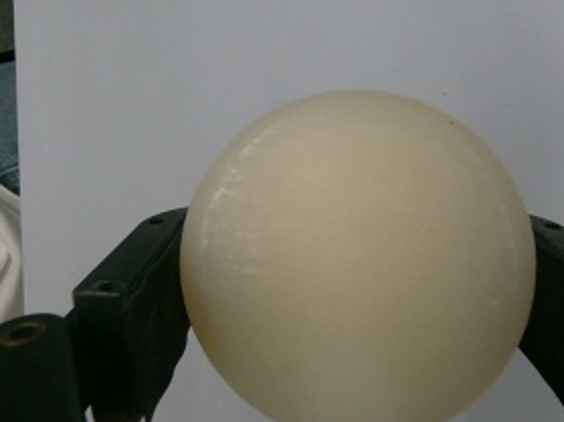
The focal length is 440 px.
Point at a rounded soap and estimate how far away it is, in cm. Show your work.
Location: (358, 249)
Endpoints: (180, 266), (532, 266)
Span in the image = 532 - 180 = 352 px
Real span ≈ 6.2 cm
Depth = focal length * real span / span in the image = 440 * 6.2 / 352 = 7.8 cm
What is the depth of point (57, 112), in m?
0.18
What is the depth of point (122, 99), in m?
0.18
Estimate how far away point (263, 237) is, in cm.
7.3
